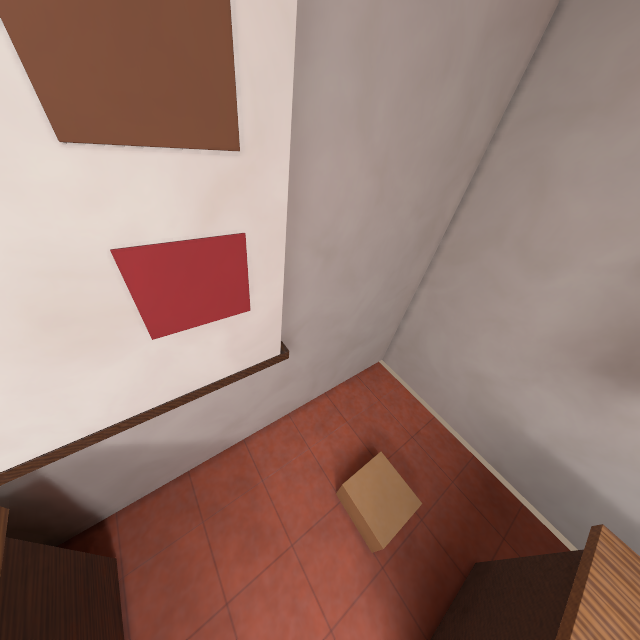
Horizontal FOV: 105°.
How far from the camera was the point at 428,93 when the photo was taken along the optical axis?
0.902 meters

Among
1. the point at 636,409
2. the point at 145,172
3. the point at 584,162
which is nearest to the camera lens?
the point at 145,172

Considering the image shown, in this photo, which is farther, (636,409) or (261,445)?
(261,445)

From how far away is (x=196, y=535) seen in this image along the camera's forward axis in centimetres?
137.5

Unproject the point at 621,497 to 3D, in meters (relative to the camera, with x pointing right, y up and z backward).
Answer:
(1.647, -0.970, -1.319)

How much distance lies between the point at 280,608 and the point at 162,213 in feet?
6.037

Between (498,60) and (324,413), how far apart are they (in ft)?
7.334

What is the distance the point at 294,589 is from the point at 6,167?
1.932 metres

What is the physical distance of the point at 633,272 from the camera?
1.055 m

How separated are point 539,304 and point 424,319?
2.422 feet

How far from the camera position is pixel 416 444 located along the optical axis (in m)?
1.941

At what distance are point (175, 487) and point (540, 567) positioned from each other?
1928 millimetres

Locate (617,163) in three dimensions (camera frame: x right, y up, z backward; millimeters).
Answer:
(1235, 650, -1003)

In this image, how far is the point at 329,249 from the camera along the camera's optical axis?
1.101 meters

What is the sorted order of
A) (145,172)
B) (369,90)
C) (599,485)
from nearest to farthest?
(145,172)
(369,90)
(599,485)

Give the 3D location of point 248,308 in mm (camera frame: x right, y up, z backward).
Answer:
(-265, 43, -894)

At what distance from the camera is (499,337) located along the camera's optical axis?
61.77 inches

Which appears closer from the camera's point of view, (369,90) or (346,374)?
(369,90)

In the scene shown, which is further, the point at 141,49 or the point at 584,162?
the point at 584,162

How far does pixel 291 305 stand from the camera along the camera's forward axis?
3.887 ft

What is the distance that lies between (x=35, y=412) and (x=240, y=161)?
890 mm

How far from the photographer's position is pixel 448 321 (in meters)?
1.821

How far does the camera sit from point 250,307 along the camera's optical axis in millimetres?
904
